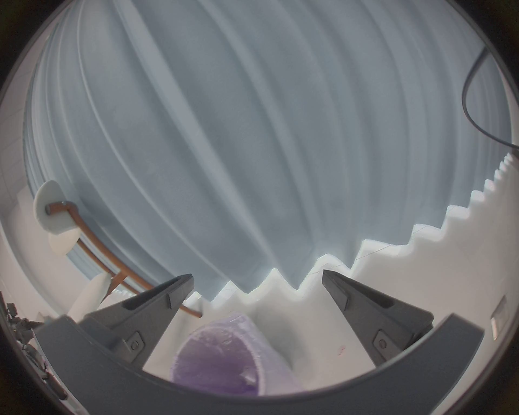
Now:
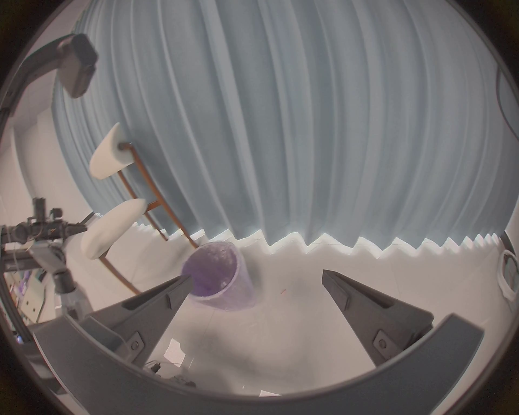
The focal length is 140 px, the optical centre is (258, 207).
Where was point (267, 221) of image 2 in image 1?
[282, 259]
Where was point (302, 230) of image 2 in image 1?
[336, 250]
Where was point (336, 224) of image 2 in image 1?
[382, 222]
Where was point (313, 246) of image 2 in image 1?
[356, 263]
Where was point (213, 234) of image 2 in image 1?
[212, 293]
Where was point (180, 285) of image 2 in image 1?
on the gripper
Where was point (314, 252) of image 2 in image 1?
[361, 271]
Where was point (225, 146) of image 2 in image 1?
[178, 164]
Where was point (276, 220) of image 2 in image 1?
[295, 250]
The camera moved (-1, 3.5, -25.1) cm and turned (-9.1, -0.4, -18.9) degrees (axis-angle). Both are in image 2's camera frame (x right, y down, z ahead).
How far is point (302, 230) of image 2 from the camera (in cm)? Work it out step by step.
In image 1: (336, 250)
Lens distortion: too large to triangulate
Depth by eye ≈ 69.7 cm
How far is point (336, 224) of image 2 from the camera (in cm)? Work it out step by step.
In image 1: (382, 222)
Lens distortion: too large to triangulate
Depth by eye ≈ 59.7 cm
